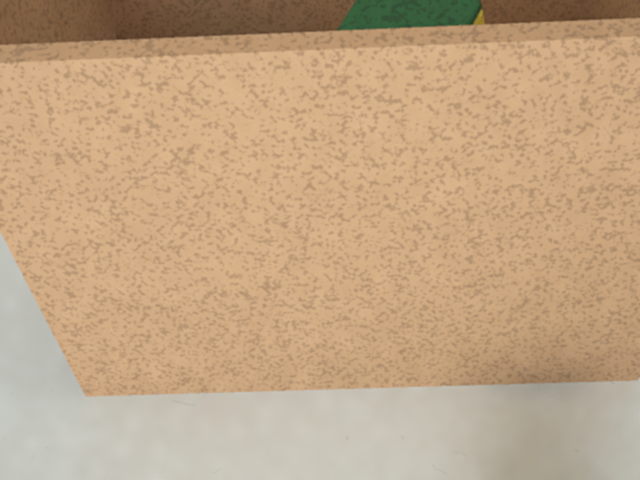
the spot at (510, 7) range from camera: 0.47 m
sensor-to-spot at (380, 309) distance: 0.38 m
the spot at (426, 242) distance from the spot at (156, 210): 0.11 m
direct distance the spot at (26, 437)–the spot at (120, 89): 0.23 m
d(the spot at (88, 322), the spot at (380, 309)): 0.14 m
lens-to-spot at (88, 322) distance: 0.39 m
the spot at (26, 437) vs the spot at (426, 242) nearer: The spot at (426, 242)
